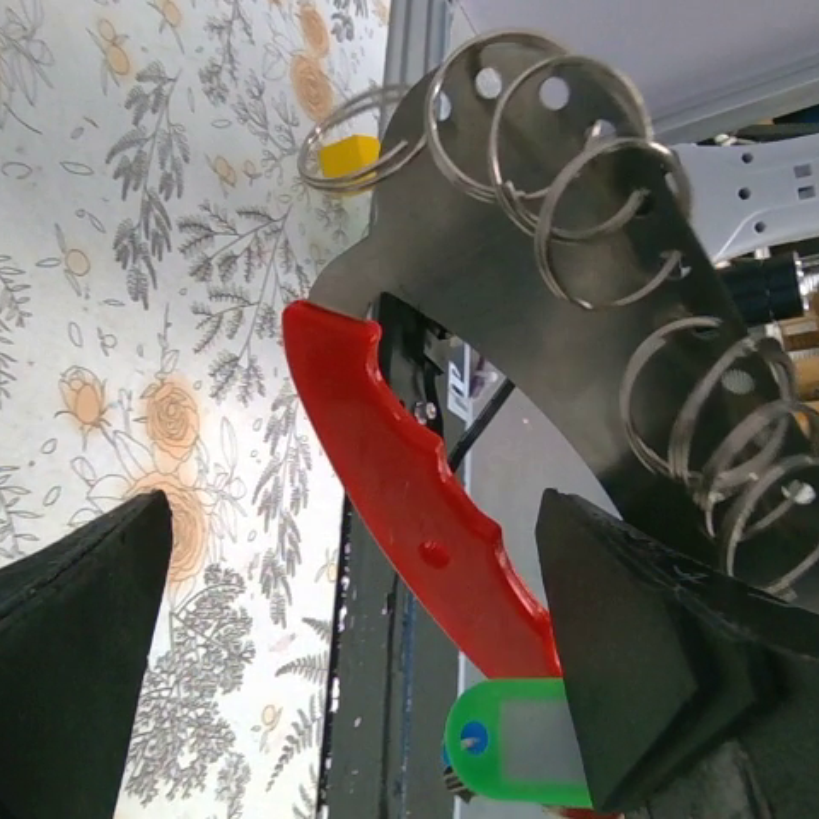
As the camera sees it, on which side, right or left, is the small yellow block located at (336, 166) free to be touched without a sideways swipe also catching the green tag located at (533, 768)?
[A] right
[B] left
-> B
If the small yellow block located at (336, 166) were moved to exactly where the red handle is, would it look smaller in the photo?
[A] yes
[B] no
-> B
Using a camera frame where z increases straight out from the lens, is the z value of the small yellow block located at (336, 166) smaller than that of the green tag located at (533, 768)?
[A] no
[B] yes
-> A
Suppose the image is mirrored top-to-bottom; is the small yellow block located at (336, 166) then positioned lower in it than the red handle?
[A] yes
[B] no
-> A
